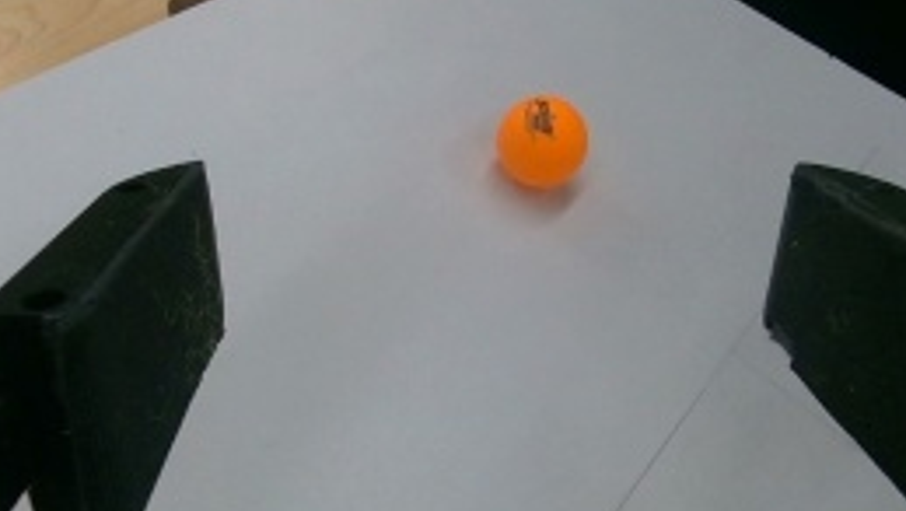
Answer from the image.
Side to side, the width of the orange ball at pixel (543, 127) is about 3.7 centimeters.
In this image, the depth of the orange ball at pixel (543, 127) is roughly 31.9 centimeters.
